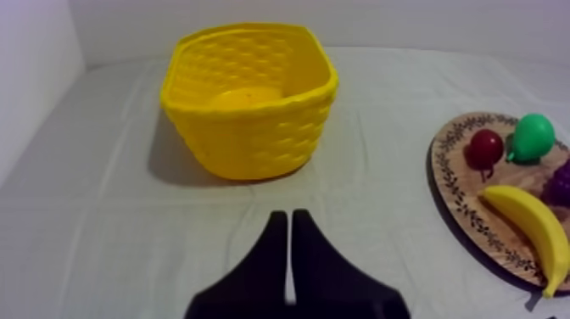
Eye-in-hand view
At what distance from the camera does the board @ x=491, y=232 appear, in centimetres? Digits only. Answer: 31.1
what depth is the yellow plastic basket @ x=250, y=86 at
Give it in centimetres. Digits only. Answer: 51.5
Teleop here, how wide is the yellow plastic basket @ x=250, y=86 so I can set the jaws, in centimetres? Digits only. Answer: 17.8
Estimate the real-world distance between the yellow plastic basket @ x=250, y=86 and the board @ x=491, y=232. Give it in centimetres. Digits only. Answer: 40.6
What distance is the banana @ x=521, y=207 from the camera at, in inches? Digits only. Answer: 12.2
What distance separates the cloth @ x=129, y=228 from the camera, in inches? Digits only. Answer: 13.3
